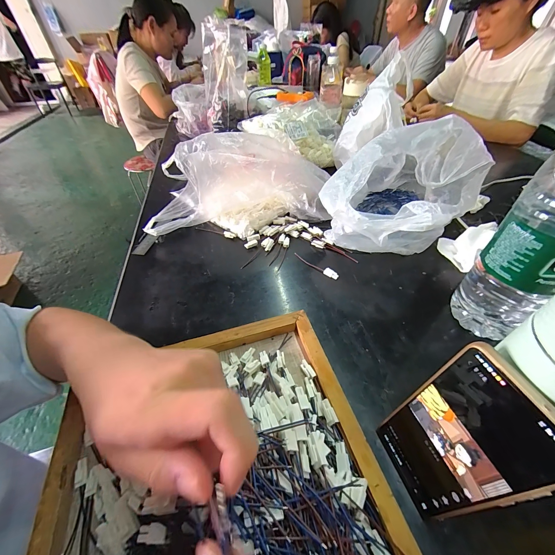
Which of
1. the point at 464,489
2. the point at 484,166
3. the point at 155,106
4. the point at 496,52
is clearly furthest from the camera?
the point at 155,106

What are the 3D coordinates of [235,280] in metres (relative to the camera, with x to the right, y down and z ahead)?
(-0.075, 0.006, 0.465)

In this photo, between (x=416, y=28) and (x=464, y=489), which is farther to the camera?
(x=416, y=28)

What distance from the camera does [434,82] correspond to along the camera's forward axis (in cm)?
131.6

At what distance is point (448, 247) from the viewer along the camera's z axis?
1.627ft

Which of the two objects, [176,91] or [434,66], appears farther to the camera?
[434,66]

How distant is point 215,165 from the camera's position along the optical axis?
1.643 ft

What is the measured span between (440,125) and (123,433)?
0.655 meters

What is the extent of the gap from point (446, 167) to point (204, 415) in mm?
638

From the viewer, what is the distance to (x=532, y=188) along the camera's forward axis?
28.1 cm

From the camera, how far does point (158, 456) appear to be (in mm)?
132

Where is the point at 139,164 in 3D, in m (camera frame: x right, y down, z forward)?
(-1.040, -0.851, 1.973)

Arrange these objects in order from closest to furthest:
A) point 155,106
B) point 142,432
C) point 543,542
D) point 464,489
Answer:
point 142,432, point 464,489, point 543,542, point 155,106

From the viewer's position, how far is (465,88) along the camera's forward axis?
116.8cm

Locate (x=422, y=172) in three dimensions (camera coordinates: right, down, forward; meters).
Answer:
(0.298, -0.216, 0.540)

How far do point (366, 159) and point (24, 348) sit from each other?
0.545m

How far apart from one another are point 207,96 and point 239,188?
0.600 m

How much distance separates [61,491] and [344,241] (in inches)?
19.44

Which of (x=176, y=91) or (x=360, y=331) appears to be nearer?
(x=360, y=331)

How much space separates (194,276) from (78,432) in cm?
26.6

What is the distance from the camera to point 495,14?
2.937ft

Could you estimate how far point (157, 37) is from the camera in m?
1.623

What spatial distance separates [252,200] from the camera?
1.831 ft
